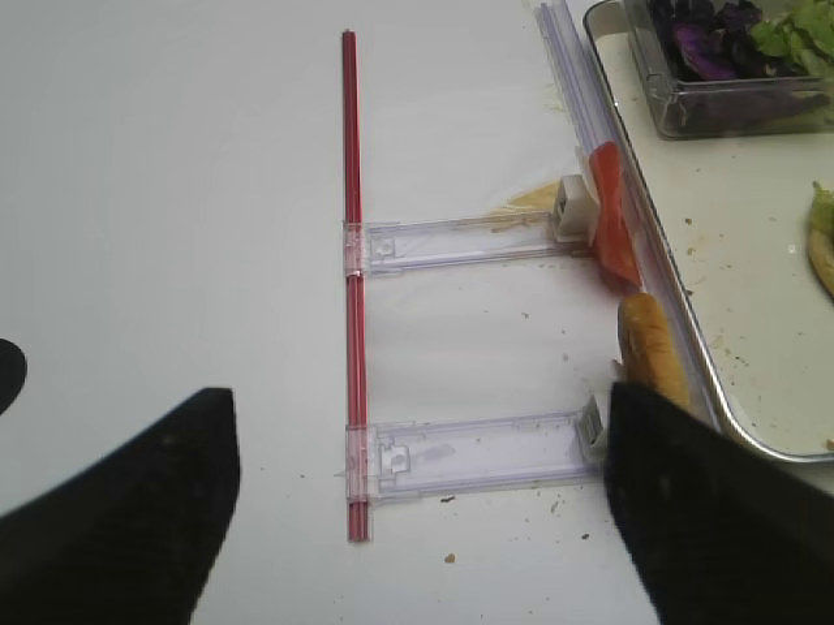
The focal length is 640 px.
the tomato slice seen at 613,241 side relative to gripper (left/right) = right
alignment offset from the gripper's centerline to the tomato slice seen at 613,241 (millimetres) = right by 111, then down by 40
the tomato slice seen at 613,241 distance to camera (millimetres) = 361
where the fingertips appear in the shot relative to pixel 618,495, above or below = above
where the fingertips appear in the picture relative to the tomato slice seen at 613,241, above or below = below
